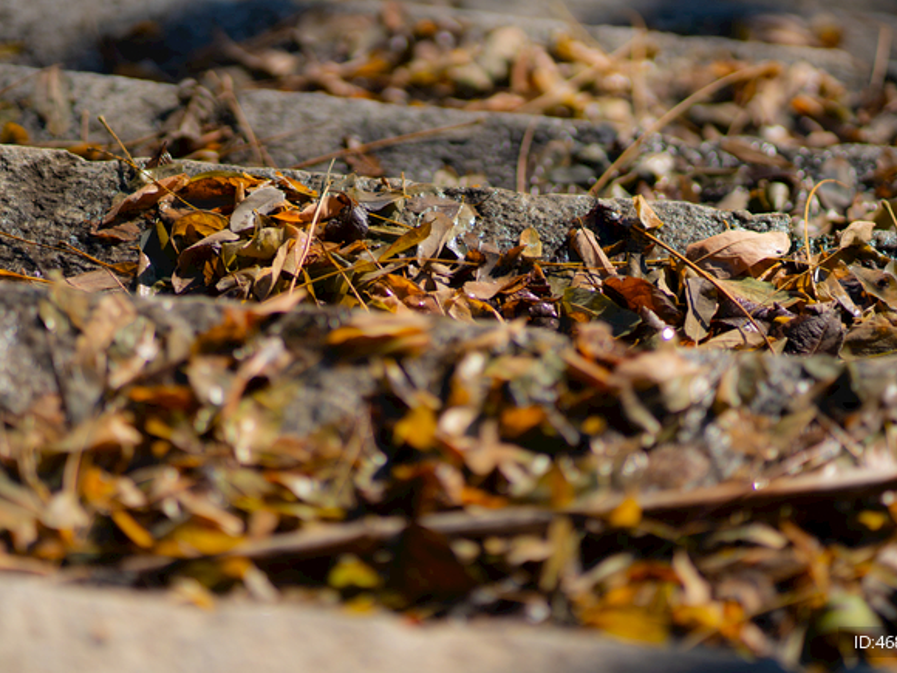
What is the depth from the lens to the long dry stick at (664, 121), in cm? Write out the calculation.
Edge pixels: (591, 189), (777, 63)
True size across the line of sight: about 11.6 cm
Apparent size = sqrt((777 - 591)^2 + (189 - 63)^2) = 225 px
Focal length: about 4270 px
Depth = focal length * true size / apparent size = 4270 * 11.6 / 225 = 220.1 cm
